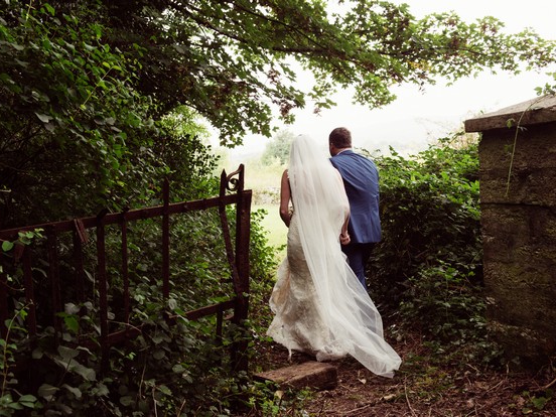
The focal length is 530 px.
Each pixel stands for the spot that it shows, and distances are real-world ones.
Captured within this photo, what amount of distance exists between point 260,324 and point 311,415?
2664 mm

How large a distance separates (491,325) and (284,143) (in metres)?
23.5

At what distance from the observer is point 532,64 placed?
8360mm

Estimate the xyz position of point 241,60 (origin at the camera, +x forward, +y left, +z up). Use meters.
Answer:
(6.88, 0.48, 1.91)

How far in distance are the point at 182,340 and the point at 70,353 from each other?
27.9 inches

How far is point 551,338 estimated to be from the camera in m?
3.58

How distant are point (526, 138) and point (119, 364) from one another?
296cm

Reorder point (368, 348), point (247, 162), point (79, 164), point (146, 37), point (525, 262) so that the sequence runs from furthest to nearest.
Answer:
point (247, 162) → point (146, 37) → point (368, 348) → point (525, 262) → point (79, 164)

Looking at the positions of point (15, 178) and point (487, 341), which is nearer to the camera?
point (15, 178)

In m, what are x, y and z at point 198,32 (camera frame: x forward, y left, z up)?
(6.75, 1.01, 2.23)

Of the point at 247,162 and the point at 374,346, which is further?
the point at 247,162

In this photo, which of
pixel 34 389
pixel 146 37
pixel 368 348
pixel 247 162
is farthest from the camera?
pixel 247 162

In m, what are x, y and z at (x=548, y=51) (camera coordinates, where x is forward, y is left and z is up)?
(8.25, -4.21, 2.44)

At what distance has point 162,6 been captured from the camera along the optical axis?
684cm

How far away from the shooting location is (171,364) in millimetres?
2914

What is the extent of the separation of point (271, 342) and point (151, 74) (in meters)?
3.42

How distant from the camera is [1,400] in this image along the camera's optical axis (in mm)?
1949

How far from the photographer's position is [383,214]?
6.59 metres

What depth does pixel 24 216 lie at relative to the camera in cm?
313

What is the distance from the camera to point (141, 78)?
20.7 feet

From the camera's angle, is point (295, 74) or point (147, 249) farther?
point (295, 74)

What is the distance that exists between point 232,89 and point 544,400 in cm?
483

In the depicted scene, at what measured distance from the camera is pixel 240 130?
719cm
